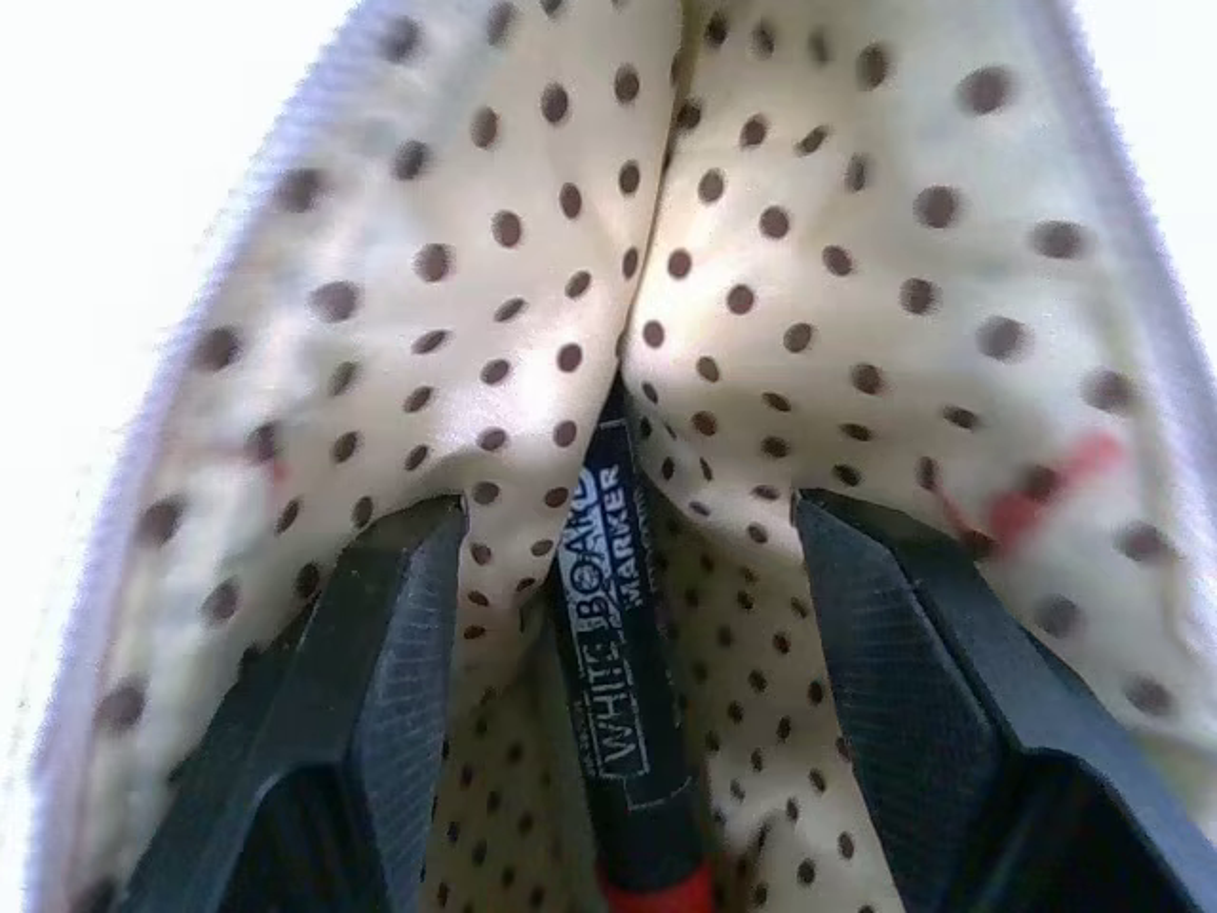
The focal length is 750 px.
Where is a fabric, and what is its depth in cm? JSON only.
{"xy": [885, 305], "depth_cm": 8.0}
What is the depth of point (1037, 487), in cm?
7.4
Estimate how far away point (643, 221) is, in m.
0.104
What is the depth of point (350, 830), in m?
0.060
